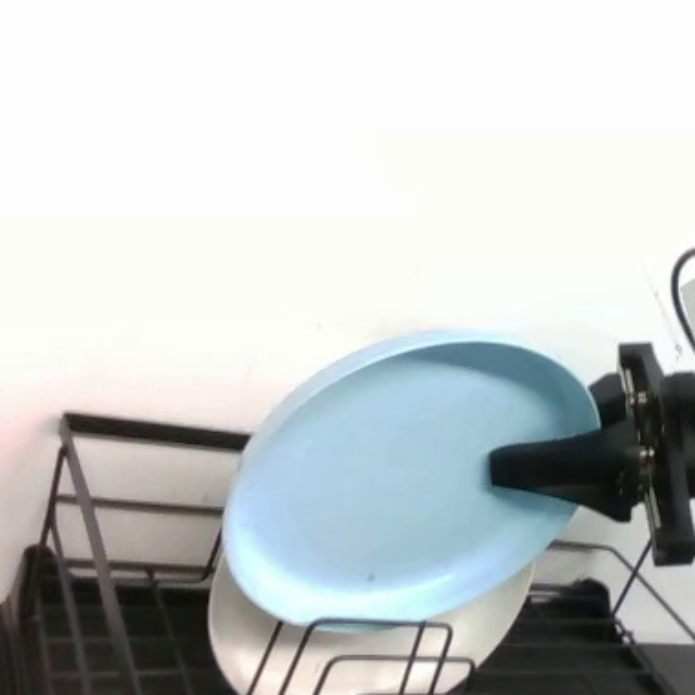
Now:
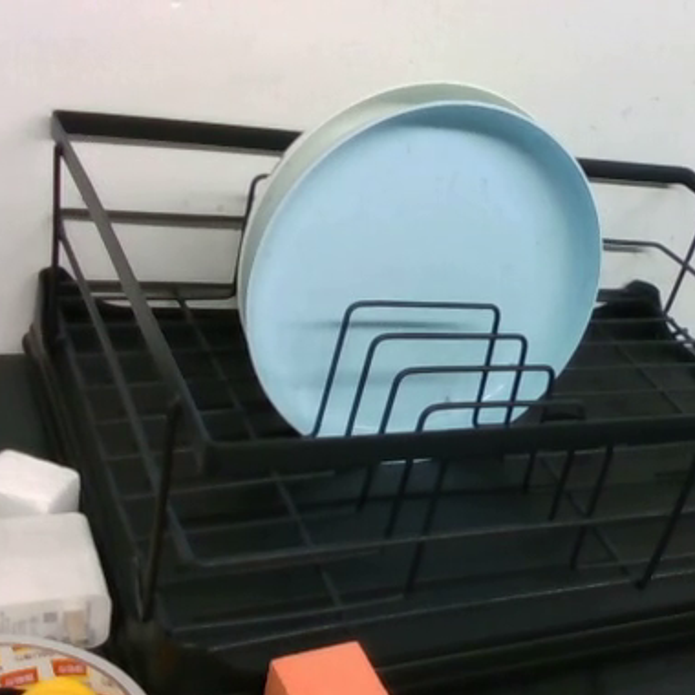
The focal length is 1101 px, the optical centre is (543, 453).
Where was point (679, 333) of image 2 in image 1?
[625, 635]
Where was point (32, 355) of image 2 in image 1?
[3, 625]
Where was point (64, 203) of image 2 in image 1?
[60, 491]
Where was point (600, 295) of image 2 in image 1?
[549, 591]
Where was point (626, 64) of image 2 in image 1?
hidden
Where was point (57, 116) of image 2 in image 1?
[66, 417]
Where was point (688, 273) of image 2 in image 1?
[638, 580]
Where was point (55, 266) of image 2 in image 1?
[42, 545]
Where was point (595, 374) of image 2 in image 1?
[539, 676]
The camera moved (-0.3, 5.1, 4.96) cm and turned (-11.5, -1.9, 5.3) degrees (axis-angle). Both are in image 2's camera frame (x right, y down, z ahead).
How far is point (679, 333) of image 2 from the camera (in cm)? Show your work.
Same point in image 1: (625, 635)
Lens distortion: small
Corrected for the turn = (625, 635) rotated by (11.5, 1.9, -5.3) degrees = (667, 403)
Parallax in y = 403 - 333 = 70 px
Pixels from centre = 403 - 453 = -50 px
Depth = (focal length · move down - pixels from centre · move ahead) / parallax = (1101 · 5.1 - (-50) · 4.96) / 70 = (5615.1 - (-248)) / 70 = 5863.1 / 70 = 83.8 cm
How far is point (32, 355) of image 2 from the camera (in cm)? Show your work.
Same point in image 1: (3, 625)
Lens distortion: small
Corrected for the turn = (3, 625) rotated by (11.5, 1.9, -5.3) degrees = (63, 448)
Parallax in y = 448 - 355 = 93 px
Pixels from centre = 448 - 453 = -5 px
Depth = (focal length · move down - pixels from centre · move ahead) / parallax = (1101 · 5.1 - (-5) · 4.96) / 93 = (5615.1 - (-24.8)) / 93 = 5639.9 / 93 = 60.6 cm
